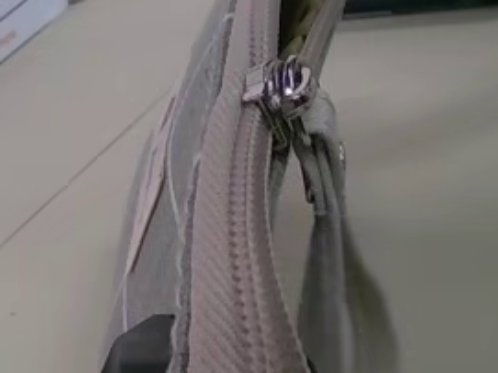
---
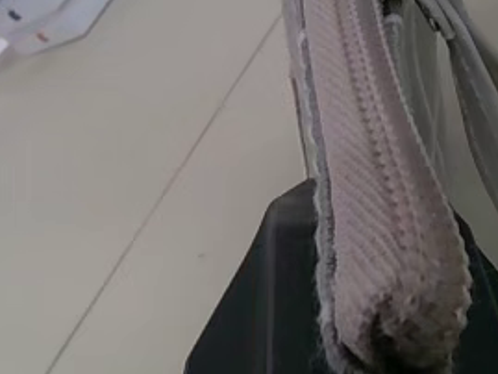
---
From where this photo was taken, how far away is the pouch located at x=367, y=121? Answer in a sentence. The pouch located at x=367, y=121 lies at roughly 6.7 centimetres from the camera.
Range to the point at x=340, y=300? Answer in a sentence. Looking through the camera, the point at x=340, y=300 is about 6.2 centimetres away.
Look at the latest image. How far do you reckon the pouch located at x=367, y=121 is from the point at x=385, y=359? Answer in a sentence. The point at x=385, y=359 lies at a distance from the pouch located at x=367, y=121 of about 2.1 centimetres.
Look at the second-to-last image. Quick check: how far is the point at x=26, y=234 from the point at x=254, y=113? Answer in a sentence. The estimated distance from the point at x=254, y=113 to the point at x=26, y=234 is 24.8 centimetres.
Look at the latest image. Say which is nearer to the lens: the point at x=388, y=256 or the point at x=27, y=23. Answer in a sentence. Looking at the point at x=388, y=256 and the point at x=27, y=23, the camera sits closer to the point at x=388, y=256.
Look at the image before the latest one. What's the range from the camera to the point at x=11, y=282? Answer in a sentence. Measured from the camera, the point at x=11, y=282 is 28.5 centimetres away.
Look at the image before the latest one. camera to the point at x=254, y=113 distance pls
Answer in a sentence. From where the picture was taken, the point at x=254, y=113 is about 9.1 centimetres away.
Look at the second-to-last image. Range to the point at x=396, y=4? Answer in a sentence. The estimated depth of the point at x=396, y=4 from the camera is 36.9 centimetres.
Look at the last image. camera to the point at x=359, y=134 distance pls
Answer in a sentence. The range from the camera to the point at x=359, y=134 is 6.7 centimetres.
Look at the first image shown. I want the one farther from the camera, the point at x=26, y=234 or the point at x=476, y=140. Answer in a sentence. Of the point at x=26, y=234 and the point at x=476, y=140, the more remote from the camera is the point at x=26, y=234.
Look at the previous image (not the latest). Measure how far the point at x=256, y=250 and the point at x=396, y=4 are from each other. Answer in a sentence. The point at x=256, y=250 and the point at x=396, y=4 are 32.0 centimetres apart.
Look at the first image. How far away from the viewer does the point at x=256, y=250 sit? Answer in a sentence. Relative to the camera, the point at x=256, y=250 sits at a depth of 7.0 centimetres.
